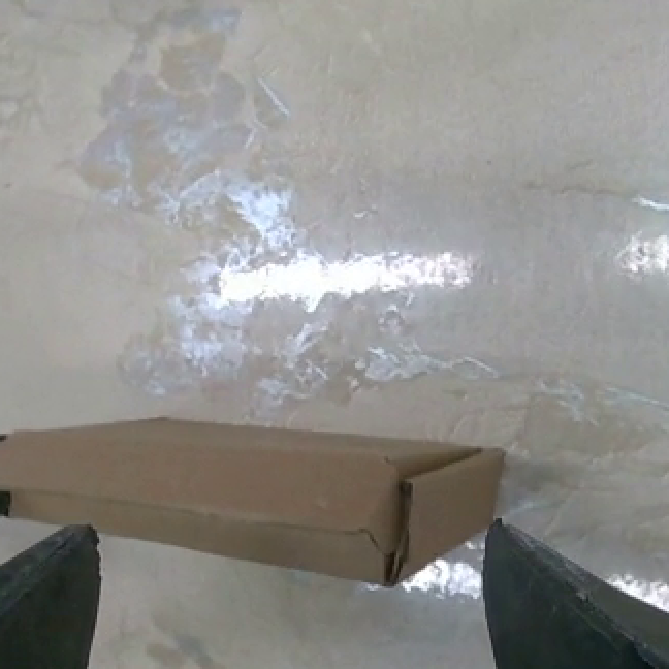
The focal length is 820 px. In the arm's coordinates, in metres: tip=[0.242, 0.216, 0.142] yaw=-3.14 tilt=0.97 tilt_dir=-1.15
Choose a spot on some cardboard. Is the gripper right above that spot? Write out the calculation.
Cardboard: pixel (331, 504)
Going straight down, the gripper lands at: (390, 518)
Gap right in the picture ≈ -0.013 m
Gap up in the picture ≈ 0.003 m
Picture right, in the arm's axes = (cos(yaw), sin(yaw)) = (cos(-3.14), sin(-3.14)) = (-1.000, -0.002)
Picture up, in the arm's axes = (-sin(yaw), cos(yaw)) = (0.002, -1.000)
Move = gap right × picture right + gap up × picture up = -0.013 × (-1.000, -0.002) + 0.003 × (0.002, -1.000) = (0.013, -0.003) m
New position = tip + move = (0.242, 0.216) + (0.013, -0.003) = (0.255, 0.213) m
Length of the move = √(0.013² + (-0.003)²) = 0.013 m
Lined up (within 0.02 m)? 0.013 < 0.02, so yes
